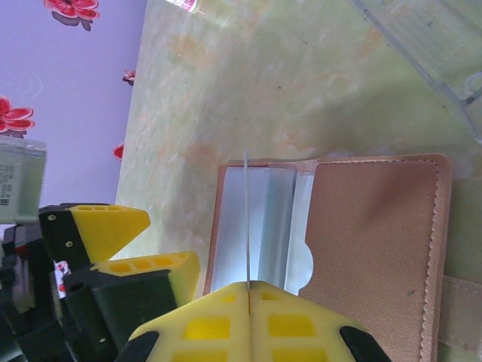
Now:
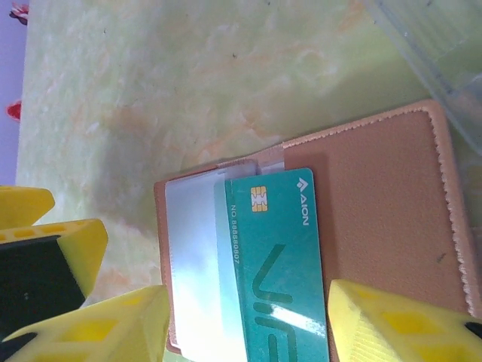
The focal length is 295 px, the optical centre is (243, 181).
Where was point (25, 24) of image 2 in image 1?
[132, 85]
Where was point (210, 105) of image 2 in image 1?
[261, 129]
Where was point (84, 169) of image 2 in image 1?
[165, 192]
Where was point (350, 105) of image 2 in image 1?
[369, 115]
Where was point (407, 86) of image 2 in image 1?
[415, 93]
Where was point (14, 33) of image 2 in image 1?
[124, 92]
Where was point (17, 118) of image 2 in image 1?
[120, 157]
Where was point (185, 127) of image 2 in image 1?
[242, 149]
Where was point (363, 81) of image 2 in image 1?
[379, 93]
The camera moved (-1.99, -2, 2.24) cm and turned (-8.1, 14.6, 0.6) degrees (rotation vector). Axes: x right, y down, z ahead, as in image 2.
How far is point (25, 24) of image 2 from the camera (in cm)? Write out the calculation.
Same point in image 1: (132, 85)
Lens distortion: small
Without the rotation = (132, 85) rotated by (8.1, -14.6, -0.6) degrees = (22, 19)
Shift in y = 19 - 24 = -5 px, too small to triangulate
Depth by eye ~ 53.4 cm
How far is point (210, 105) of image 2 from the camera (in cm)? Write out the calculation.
Same point in image 1: (261, 129)
Lens distortion: small
Without the rotation = (261, 129) rotated by (8.1, -14.6, -0.6) degrees = (183, 83)
Shift in x = 183 - 210 = -27 px
Pixels from centre = 183 - 243 = -60 px
Depth = (focal length * move right - pixels from centre * move ahead) / shift = (295 * (-1.99) - (-60) * 2.24) / (-27) = (-587.05 - (-134.4)) / (-27) = -452.65 / (-27) = 16.8 cm
